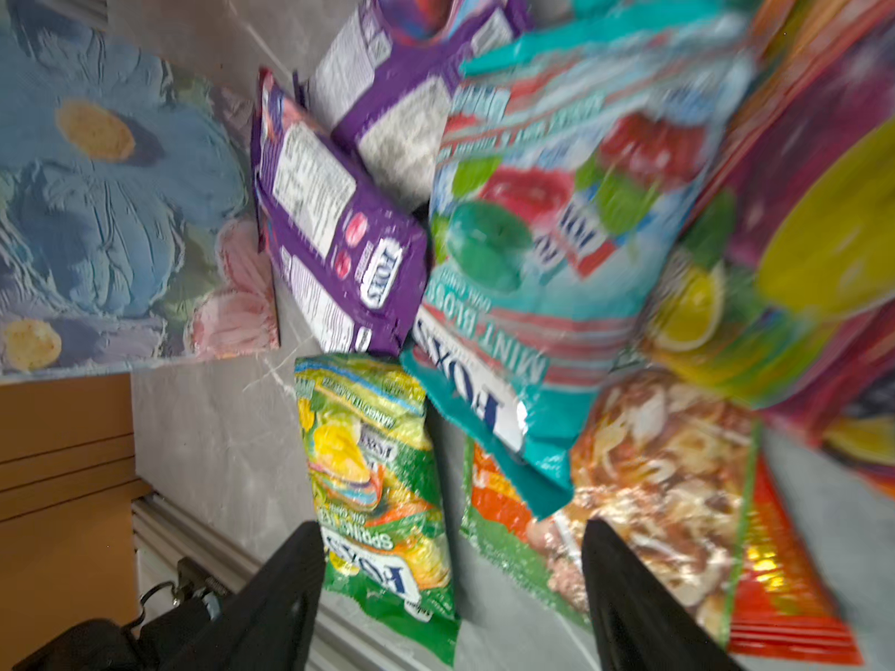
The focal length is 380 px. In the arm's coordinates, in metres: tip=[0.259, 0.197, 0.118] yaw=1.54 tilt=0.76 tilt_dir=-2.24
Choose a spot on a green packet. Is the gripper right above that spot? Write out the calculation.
Green packet: pixel (372, 471)
Spot straight below the gripper: (542, 463)
Gap right in the image ≈ -0.107 m
Gap up in the image ≈ -0.033 m
Image right, in the arm's axes = (cos(yaw), sin(yaw)) = (cos(1.54), sin(1.54)) = (0.031, 1.000)
Image up, in the arm's axes = (-sin(yaw), cos(yaw)) = (-1.000, 0.031)
Move = gap right · image right + gap up · image up = -0.107 · (0.031, 1.000) + (-0.033) · (-1.000, 0.031) = (0.030, -0.108) m
Goal = tip + move = (0.259, 0.197) + (0.030, -0.108) = (0.289, 0.089) m
Length of the move = √(0.030² + (-0.108)²) = 0.112 m
Lined up (within 0.02 m)? 0.112 ≥ 0.02, so no
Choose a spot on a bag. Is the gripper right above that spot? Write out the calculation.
Bag: pixel (582, 138)
Spot straight below the gripper: (542, 463)
Gap right in the image ≈ 0.012 m
Gap up in the image ≈ 0.109 m
Image right, in the arm's axes = (cos(yaw), sin(yaw)) = (cos(1.54), sin(1.54)) = (0.031, 1.000)
Image up, in the arm's axes = (-sin(yaw), cos(yaw)) = (-1.000, 0.031)
Move = gap right · image right + gap up · image up = 0.012 · (0.031, 1.000) + 0.109 · (-1.000, 0.031) = (-0.109, 0.015) m
Goal = tip + move = (0.259, 0.197) + (-0.109, 0.015) = (0.150, 0.212) m
Length of the move = √((-0.109)² + 0.015²) = 0.110 m
Lined up (within 0.02 m)? 0.110 ≥ 0.02, so no
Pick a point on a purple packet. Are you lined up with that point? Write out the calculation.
Purple packet: pixel (347, 245)
Spot straight below the gripper: (542, 463)
Gap right in the image ≈ -0.118 m
Gap up in the image ≈ 0.086 m
Image right, in the arm's axes = (cos(yaw), sin(yaw)) = (cos(1.54), sin(1.54)) = (0.031, 1.000)
Image up, in the arm's axes = (-sin(yaw), cos(yaw)) = (-1.000, 0.031)
Move = gap right · image right + gap up · image up = -0.118 · (0.031, 1.000) + 0.086 · (-1.000, 0.031) = (-0.090, -0.115) m
Goal = tip + move = (0.259, 0.197) + (-0.090, -0.115) = (0.169, 0.082) m
Length of the move = √((-0.090)² + (-0.115)²) = 0.146 m
Lined up (within 0.02 m)? 0.146 ≥ 0.02, so no
